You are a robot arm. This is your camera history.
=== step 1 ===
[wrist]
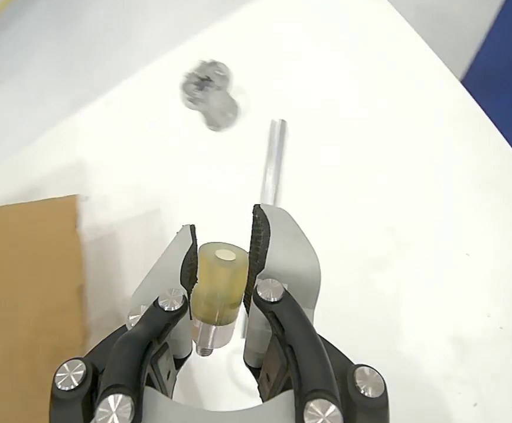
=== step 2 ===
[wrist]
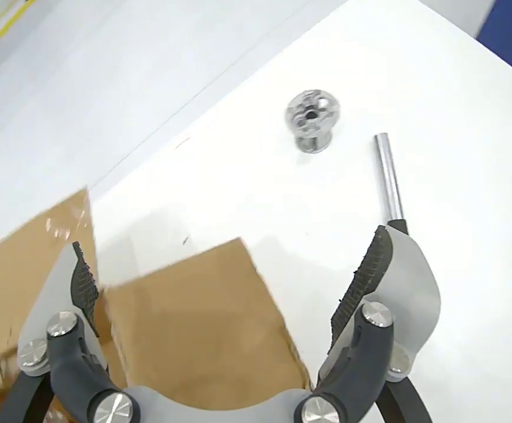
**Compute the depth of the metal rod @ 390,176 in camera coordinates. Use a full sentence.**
The camera is separated from the metal rod @ 390,176 by 31.8 cm.

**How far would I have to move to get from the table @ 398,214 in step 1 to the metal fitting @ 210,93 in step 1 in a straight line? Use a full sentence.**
Measured point to point, the table @ 398,214 in step 1 and the metal fitting @ 210,93 in step 1 are 21.6 cm apart.

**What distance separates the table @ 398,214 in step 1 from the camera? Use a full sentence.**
From the lens, the table @ 398,214 in step 1 is about 26.5 cm away.

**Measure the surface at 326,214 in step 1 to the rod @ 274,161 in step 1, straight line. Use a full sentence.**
In the real scene, the surface at 326,214 in step 1 and the rod @ 274,161 in step 1 are separated by 7.5 cm, point to point.

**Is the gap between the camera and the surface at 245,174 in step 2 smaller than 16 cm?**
No

